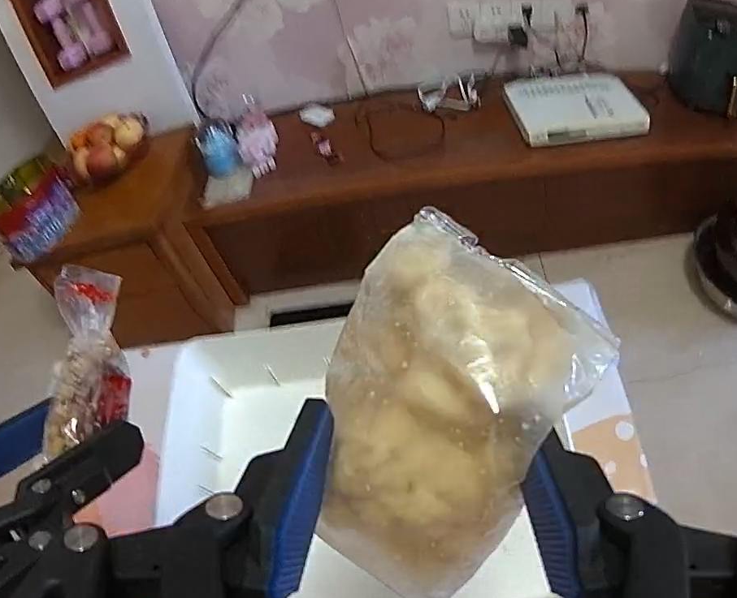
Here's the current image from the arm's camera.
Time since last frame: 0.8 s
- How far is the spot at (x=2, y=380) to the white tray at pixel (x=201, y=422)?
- Estimated: 158.0 centimetres.
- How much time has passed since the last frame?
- 0.8 s
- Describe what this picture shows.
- A black and blue gripper holds a clear plastic bag of pale yellowish contents over a white tray, in a room with a wooden cabinet against a floral wall.
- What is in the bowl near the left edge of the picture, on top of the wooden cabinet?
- Fruit
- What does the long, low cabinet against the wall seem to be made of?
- Brown wood
